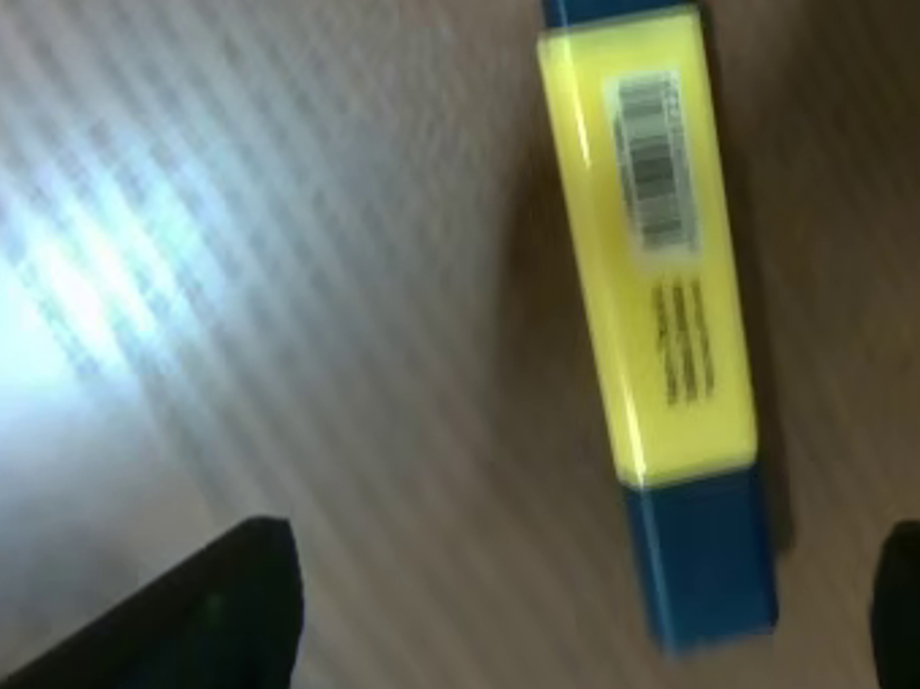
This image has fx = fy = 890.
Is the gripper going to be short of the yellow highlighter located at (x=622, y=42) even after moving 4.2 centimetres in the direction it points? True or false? True
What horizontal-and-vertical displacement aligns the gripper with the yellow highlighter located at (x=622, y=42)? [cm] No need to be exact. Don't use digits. One centimetre right; four centimetres up
